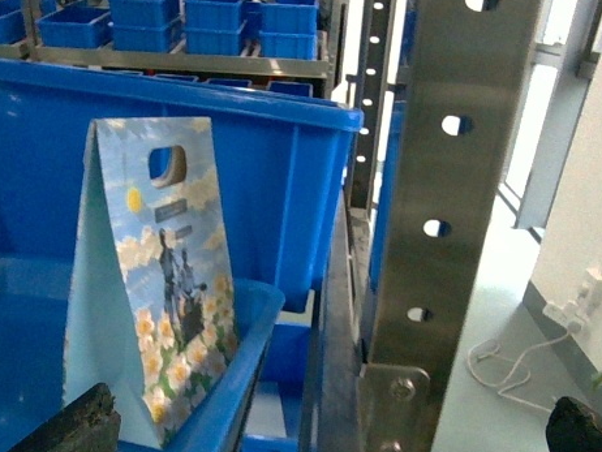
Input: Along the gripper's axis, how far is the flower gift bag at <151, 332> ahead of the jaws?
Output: 12.5 cm
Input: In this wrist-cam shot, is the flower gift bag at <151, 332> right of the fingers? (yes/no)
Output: No
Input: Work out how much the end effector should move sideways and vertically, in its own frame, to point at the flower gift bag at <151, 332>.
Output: Left: 7.5 cm / down: 7.4 cm
